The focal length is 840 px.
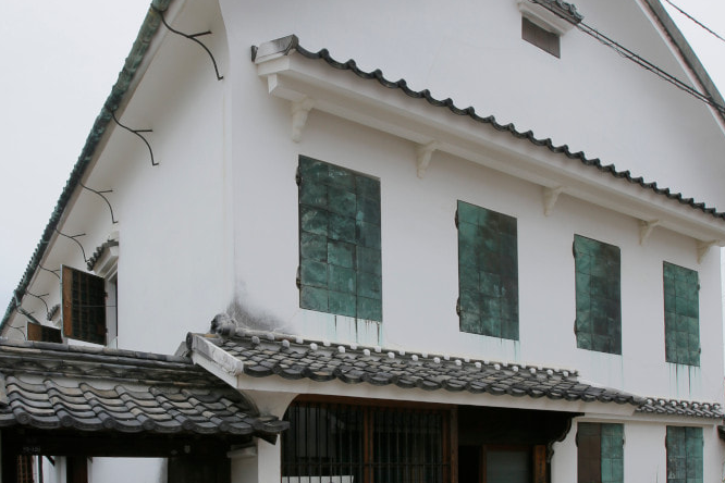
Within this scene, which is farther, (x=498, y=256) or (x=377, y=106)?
(x=498, y=256)

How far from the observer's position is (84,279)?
45.2 ft

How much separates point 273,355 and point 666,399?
8746mm

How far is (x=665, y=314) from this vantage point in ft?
48.3

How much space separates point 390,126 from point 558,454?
215 inches

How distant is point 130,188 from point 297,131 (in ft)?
14.5

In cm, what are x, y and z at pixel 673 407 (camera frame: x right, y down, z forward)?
(522, 279, 1418)

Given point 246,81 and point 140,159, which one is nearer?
point 246,81

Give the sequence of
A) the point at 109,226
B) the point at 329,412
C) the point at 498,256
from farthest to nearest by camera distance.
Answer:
the point at 109,226
the point at 498,256
the point at 329,412

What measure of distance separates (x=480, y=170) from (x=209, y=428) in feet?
19.1

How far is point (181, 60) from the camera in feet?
34.0

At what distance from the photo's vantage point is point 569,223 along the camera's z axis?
1294 cm

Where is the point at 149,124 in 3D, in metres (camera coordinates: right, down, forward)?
(-3.02, -1.66, 11.87)

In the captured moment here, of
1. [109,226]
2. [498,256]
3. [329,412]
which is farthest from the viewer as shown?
[109,226]

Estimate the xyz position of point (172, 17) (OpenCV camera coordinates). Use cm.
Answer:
(-215, -254, 950)

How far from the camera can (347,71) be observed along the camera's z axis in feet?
29.9

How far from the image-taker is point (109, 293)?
14244mm

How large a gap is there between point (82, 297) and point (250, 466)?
21.0ft

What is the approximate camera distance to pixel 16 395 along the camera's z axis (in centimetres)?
683

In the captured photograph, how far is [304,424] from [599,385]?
5992 millimetres

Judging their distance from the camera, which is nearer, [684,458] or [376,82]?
[376,82]

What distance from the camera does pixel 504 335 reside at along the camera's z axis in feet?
38.1

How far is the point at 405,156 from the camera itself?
35.3 ft
